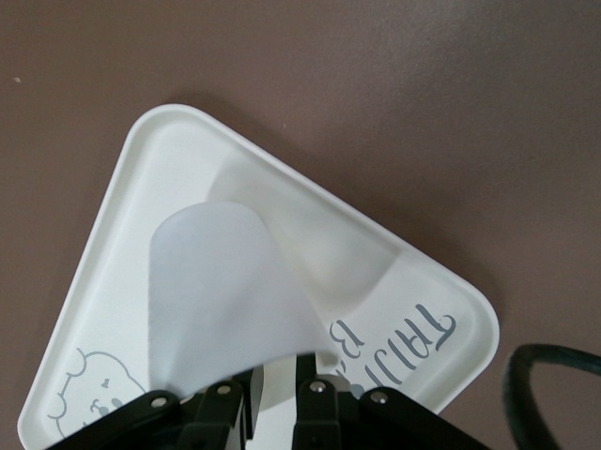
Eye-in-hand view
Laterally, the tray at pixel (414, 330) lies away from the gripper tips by 7 cm to the right.
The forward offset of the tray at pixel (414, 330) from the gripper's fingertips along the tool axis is 3 cm.
